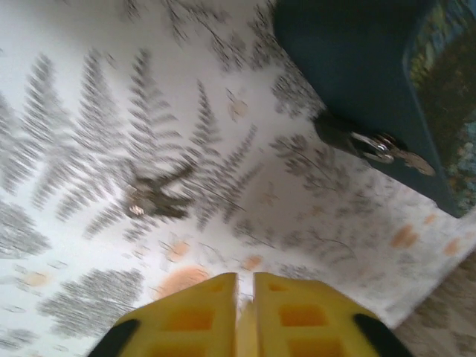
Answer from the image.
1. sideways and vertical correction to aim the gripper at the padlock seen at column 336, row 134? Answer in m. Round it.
0.06 meters right / 0.02 meters up
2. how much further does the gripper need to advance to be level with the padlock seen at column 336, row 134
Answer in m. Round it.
0.10 meters
